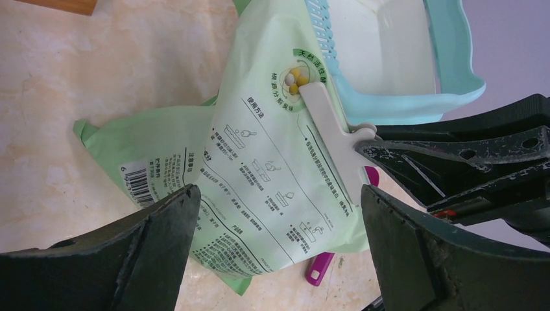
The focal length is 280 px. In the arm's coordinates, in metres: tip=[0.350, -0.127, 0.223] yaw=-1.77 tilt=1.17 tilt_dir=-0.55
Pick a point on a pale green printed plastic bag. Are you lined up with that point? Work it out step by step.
Pale green printed plastic bag: pixel (239, 147)
Going straight down, the gripper lands at: (159, 197)
Offset right in the image ≈ 0.014 m
Offset up in the image ≈ 0.037 m
Image right, in the arm's axes = (cos(yaw), sin(yaw)) = (cos(-1.77), sin(-1.77)) = (-0.198, -0.980)
Image up, in the arm's axes = (-sin(yaw), cos(yaw)) = (0.980, -0.198)
Move = offset right × image right + offset up × image up = 0.014 × (-0.198, -0.980) + 0.037 × (0.980, -0.198) = (0.033, -0.021) m
New position = tip + move = (0.350, -0.127) + (0.033, -0.021) = (0.383, -0.148) m
Distance to move = √(0.033² + (-0.021)²) = 0.039 m
Lined up (within 0.02 m)? 0.039 ≥ 0.02, so no
